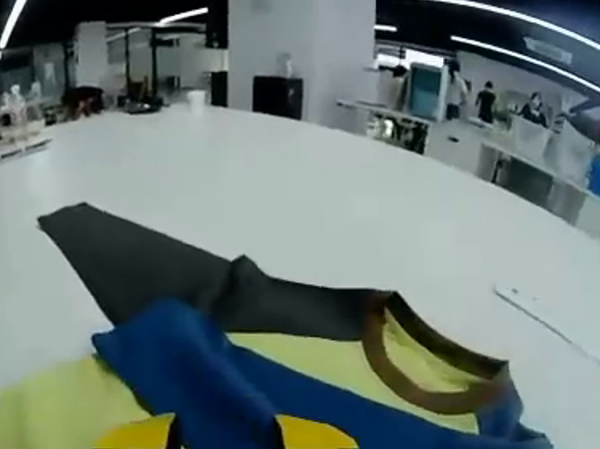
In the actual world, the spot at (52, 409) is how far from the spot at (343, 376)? 21 cm
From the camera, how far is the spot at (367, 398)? 21 cm
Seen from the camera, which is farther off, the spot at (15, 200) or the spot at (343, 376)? The spot at (15, 200)
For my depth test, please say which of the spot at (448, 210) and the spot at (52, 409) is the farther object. The spot at (448, 210)
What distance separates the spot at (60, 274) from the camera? 29 cm
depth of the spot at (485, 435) 18 cm
